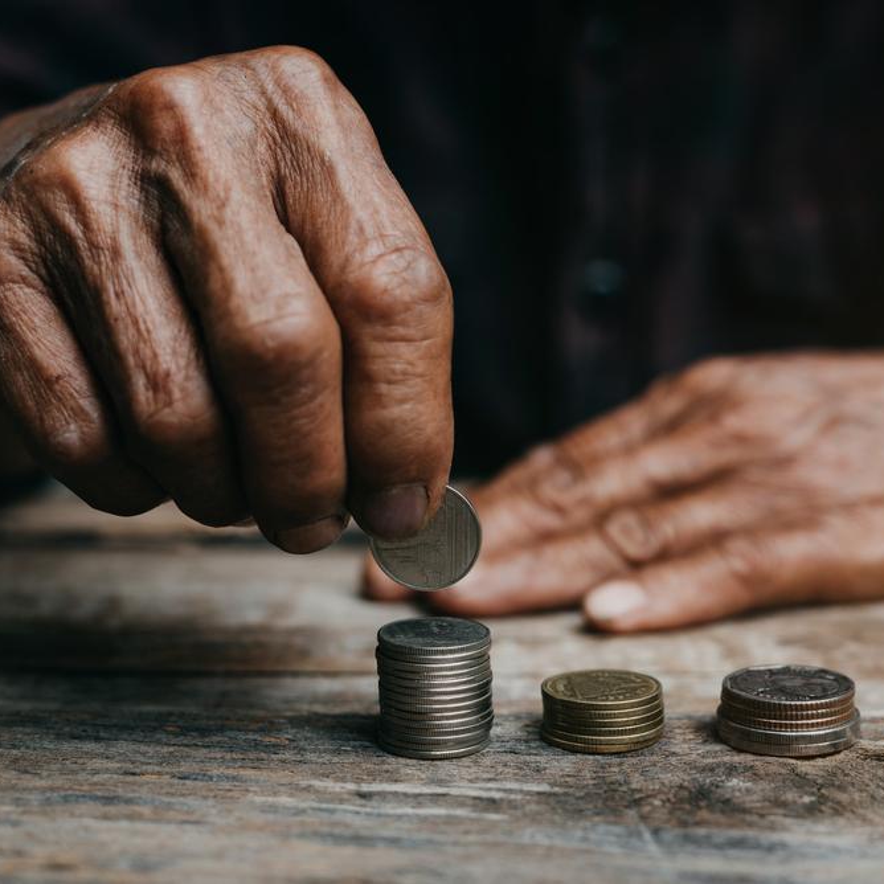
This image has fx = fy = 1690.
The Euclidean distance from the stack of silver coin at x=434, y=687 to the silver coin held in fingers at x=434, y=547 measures 4.0 centimeters.
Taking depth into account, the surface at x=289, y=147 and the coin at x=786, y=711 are 12.7 centimeters apart.
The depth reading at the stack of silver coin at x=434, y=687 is 28.8 centimeters.
